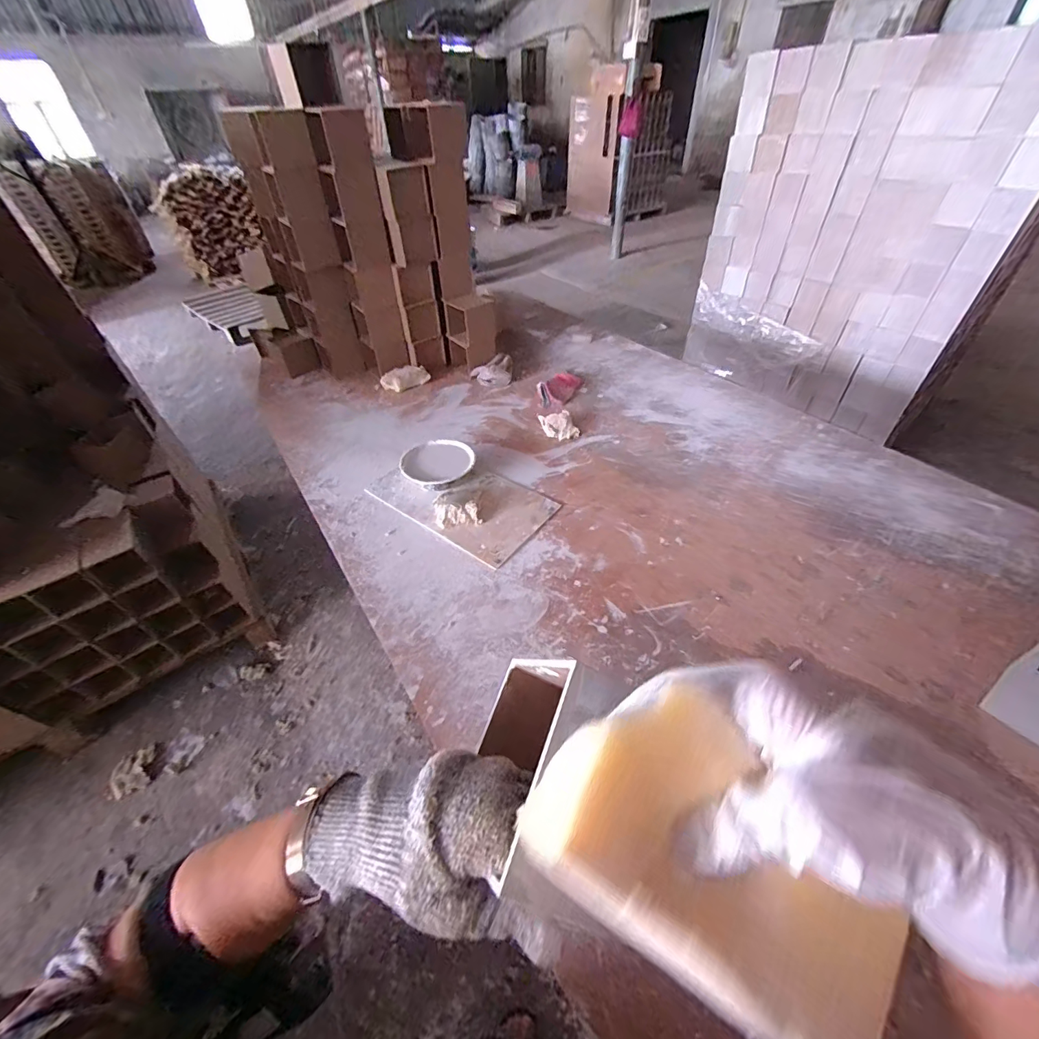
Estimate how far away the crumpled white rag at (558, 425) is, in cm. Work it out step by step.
Edges: (545, 435), (578, 427)
True size ≈ 9.3 cm
Apparent size = √((578 − 545)² + (435 − 427)²) = 34 px
Focal length ≈ 440 px
Depth = focal length × true size / apparent size = 440 × 9.3 / 34 = 120.4 cm
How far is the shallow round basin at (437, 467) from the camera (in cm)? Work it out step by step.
Edges: (399, 464), (475, 464)
True size ≈ 18.4 cm
Apparent size = 475 − 399 = 76 px
Depth = focal length × true size / apparent size = 440 × 18.4 / 76 = 106.5 cm
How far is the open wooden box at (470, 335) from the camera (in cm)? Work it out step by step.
Edges: (472, 292), (472, 370)
True size ≈ 25.0 cm
Apparent size = 370 − 292 = 78 px
Depth = focal length × true size / apparent size = 440 × 25.0 / 78 = 141.0 cm
